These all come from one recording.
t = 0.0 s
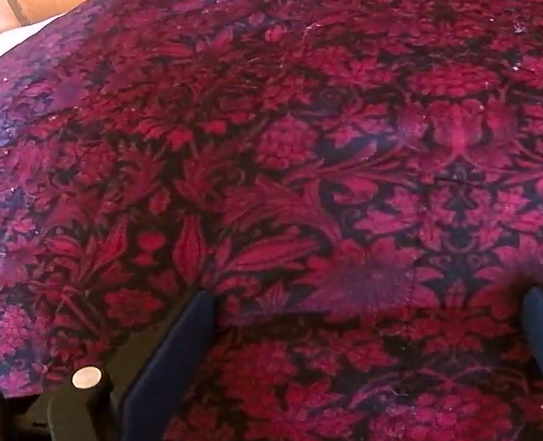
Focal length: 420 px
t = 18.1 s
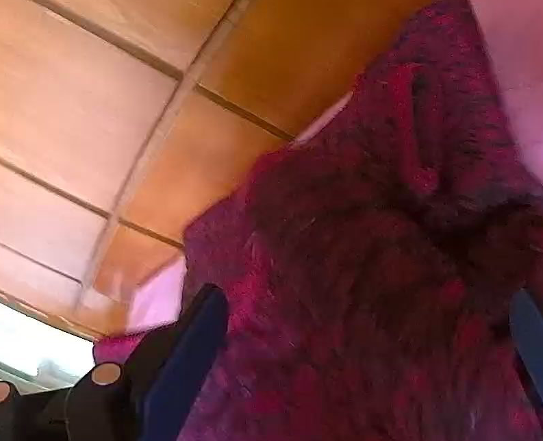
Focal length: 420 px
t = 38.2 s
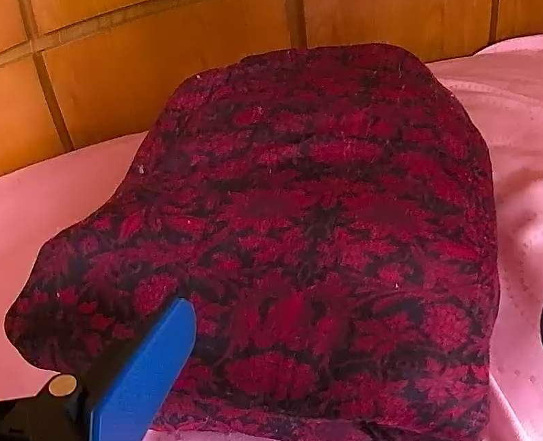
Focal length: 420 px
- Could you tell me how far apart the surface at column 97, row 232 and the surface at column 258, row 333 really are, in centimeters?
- ~8.5 cm
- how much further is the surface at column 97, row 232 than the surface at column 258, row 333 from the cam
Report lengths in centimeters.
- Depth difference is 3.2 cm.
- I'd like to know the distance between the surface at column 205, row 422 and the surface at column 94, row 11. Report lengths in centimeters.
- Roughly 51.6 cm.
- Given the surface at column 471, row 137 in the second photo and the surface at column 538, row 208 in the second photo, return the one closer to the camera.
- The nearer one is the surface at column 538, row 208 in the second photo.
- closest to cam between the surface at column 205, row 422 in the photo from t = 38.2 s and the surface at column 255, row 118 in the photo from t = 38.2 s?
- It looks like the surface at column 205, row 422 in the photo from t = 38.2 s is nearer.
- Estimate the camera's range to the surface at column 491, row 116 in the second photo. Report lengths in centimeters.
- It's about 21.6 cm away.
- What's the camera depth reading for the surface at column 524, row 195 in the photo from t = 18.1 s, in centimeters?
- Looks like 18.5 cm.
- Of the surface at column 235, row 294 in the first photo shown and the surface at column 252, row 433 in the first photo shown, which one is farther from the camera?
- The surface at column 235, row 294 in the first photo shown lies farther out.
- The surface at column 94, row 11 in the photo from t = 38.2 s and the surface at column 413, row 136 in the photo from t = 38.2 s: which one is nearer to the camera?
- The surface at column 413, row 136 in the photo from t = 38.2 s is nearer the lens.
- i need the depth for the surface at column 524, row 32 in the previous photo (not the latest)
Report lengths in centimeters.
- I'd say 24.1 cm.
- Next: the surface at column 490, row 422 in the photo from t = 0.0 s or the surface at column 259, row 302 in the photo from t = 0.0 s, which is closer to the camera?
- Going with the surface at column 490, row 422 in the photo from t = 0.0 s.
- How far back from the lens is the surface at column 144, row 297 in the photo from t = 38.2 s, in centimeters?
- I'd estimate 15.8 cm.
